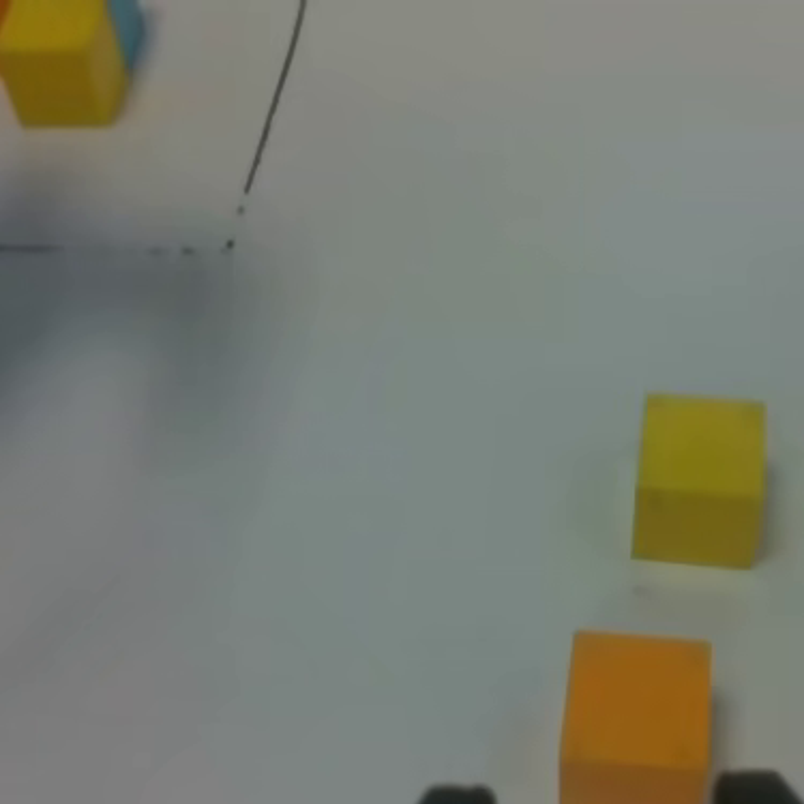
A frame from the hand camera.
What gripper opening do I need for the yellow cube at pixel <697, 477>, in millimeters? The yellow cube at pixel <697, 477> is approximately 40 millimeters in width.
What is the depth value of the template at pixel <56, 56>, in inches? The template at pixel <56, 56> lies at roughly 22 inches from the camera.
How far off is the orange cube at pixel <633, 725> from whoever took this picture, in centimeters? The orange cube at pixel <633, 725> lies at roughly 36 centimeters from the camera.
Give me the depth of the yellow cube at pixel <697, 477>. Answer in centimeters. The yellow cube at pixel <697, 477> sits 41 centimeters from the camera.
